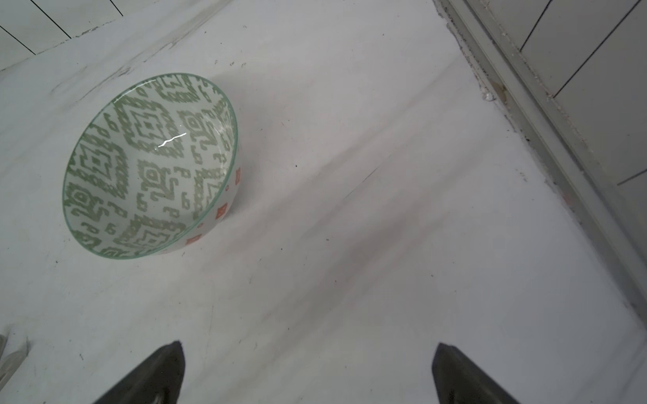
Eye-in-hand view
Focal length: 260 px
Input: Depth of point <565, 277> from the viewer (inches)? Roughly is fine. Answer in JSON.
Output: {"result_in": 6}
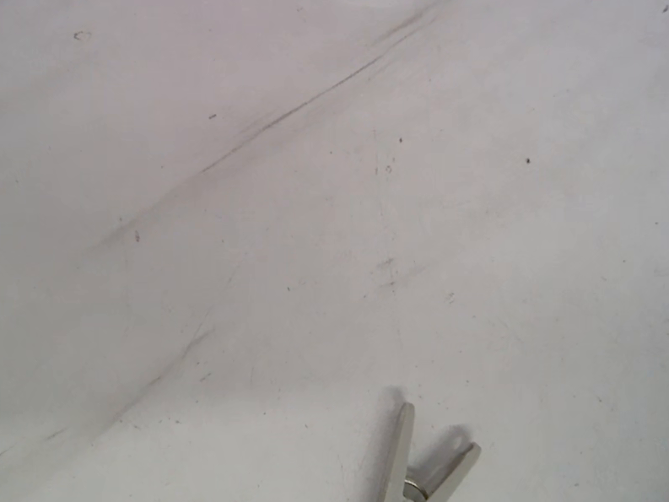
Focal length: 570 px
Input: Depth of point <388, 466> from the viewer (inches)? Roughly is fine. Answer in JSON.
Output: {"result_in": 8}
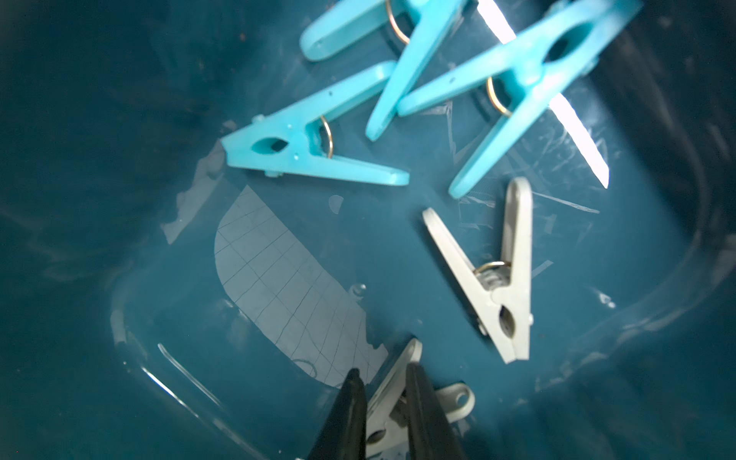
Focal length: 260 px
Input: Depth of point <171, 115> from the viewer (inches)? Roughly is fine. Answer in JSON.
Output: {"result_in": 3}
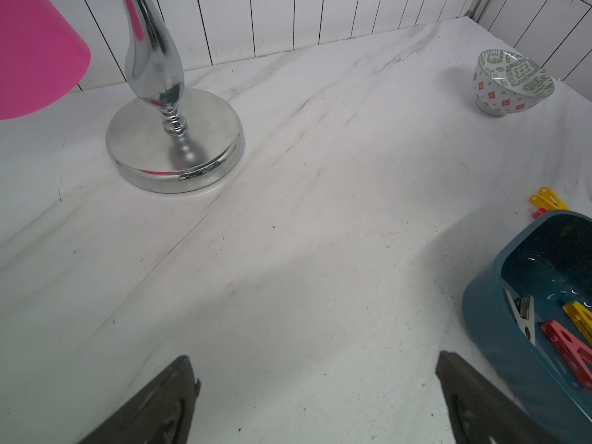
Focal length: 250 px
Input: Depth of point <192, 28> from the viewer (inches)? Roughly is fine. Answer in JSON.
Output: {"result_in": 14}
